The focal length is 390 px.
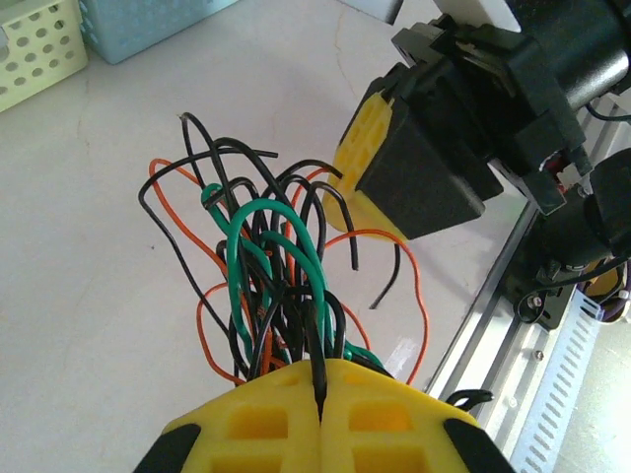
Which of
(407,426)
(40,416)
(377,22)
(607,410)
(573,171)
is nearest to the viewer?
(407,426)

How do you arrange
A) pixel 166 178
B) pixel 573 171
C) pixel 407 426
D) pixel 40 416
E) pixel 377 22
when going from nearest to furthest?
1. pixel 407 426
2. pixel 573 171
3. pixel 40 416
4. pixel 166 178
5. pixel 377 22

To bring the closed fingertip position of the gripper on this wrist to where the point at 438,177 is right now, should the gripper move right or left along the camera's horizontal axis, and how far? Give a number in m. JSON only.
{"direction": "right", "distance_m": 0.047}

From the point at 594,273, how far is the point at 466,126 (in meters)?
0.32

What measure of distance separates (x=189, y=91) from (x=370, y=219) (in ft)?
0.90

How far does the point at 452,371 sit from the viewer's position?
338 mm

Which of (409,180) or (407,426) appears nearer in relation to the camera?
(407,426)

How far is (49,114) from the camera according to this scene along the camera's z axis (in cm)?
31.7

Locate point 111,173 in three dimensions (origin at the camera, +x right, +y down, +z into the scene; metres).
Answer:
(-0.167, -0.051, 0.314)

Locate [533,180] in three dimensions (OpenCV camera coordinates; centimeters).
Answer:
(8.0, -2.0, 14.1)

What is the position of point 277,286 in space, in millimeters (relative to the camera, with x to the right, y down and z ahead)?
(-11, 15, 116)

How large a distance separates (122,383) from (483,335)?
0.30 metres

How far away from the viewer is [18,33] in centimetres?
26.3

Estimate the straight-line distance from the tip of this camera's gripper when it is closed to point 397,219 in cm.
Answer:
9.2

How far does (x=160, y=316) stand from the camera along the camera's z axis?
0.937 feet

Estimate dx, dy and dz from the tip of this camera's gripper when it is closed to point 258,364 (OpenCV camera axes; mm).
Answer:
(-19, 3, 21)

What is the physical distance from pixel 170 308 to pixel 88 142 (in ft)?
0.51

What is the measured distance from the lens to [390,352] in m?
0.33

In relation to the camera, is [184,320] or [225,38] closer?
[184,320]

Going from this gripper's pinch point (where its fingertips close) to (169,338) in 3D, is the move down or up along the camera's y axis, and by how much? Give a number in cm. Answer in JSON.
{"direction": "down", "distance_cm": 4.0}

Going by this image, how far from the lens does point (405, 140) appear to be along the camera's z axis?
5.75 inches

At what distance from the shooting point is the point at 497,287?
1.268 ft

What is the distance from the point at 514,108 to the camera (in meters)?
0.13

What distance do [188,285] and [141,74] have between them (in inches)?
8.14

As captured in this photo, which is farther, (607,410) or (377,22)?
(377,22)

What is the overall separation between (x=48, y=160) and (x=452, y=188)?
307mm

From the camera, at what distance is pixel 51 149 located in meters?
0.31
